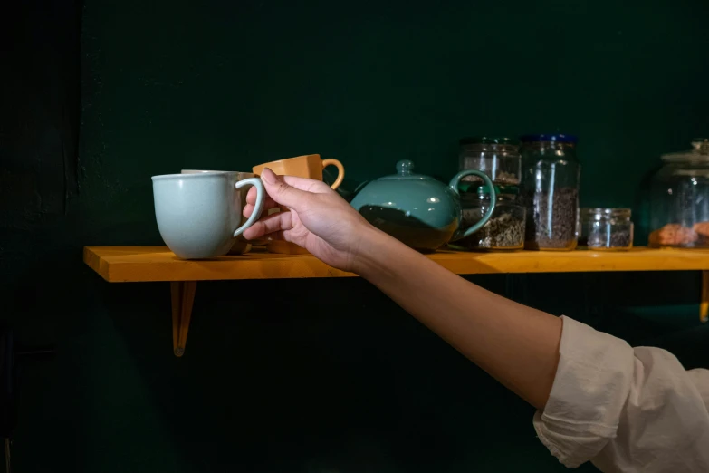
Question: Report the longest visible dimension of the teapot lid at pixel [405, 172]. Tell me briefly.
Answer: Maybe 6.5 centimetres.

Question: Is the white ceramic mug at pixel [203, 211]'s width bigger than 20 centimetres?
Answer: no

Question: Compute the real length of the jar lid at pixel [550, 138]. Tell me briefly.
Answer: 7.5 centimetres or so.

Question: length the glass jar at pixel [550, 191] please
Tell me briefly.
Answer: 14.9 centimetres, roughly.

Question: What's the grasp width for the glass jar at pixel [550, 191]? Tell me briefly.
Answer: Looks like 7.0 centimetres.

